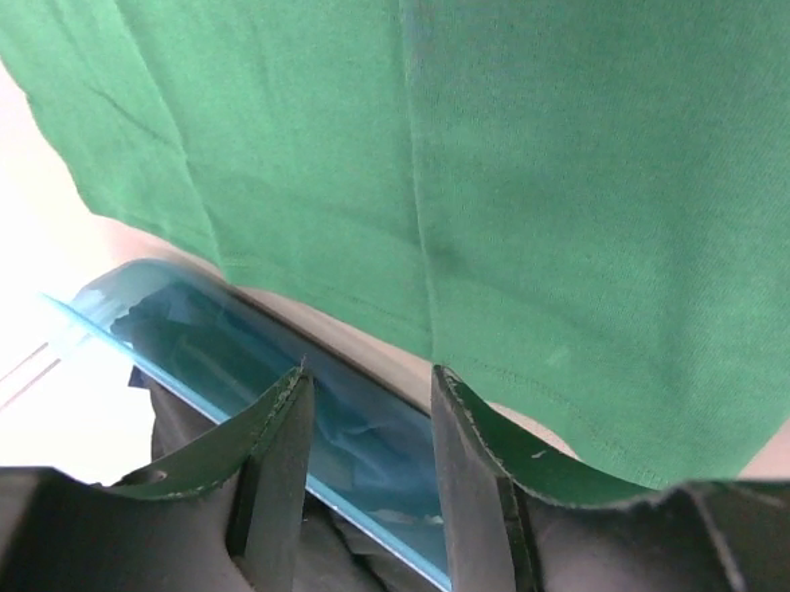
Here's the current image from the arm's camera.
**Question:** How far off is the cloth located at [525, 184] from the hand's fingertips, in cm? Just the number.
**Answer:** 6.9

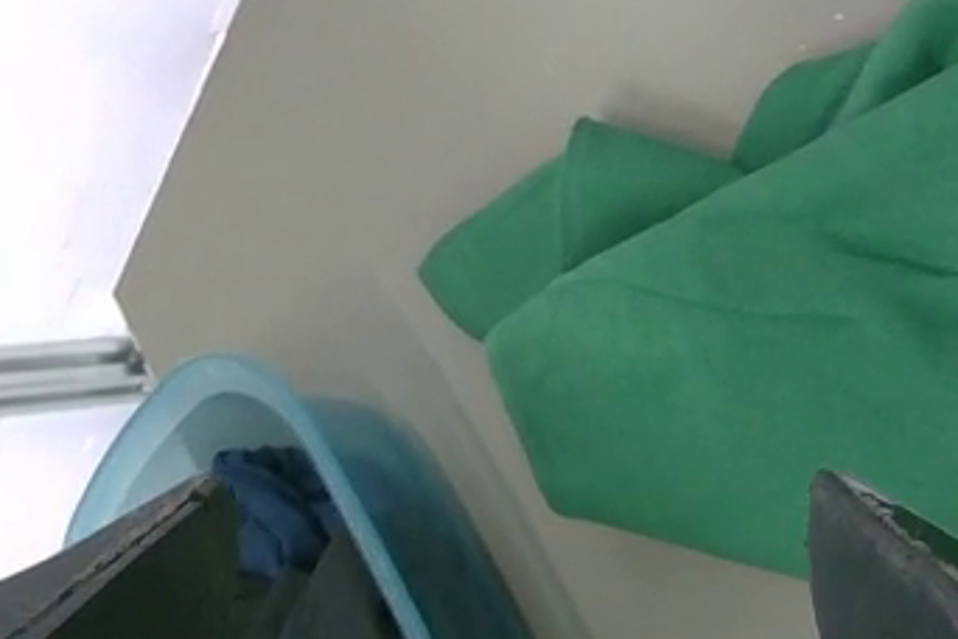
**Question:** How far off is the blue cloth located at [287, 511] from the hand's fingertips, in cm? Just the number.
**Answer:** 33.0

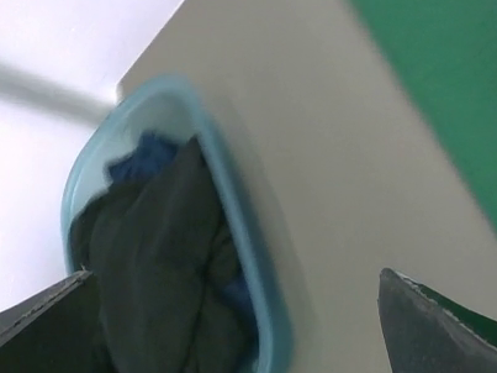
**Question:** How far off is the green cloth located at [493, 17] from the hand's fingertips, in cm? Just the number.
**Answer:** 30.8

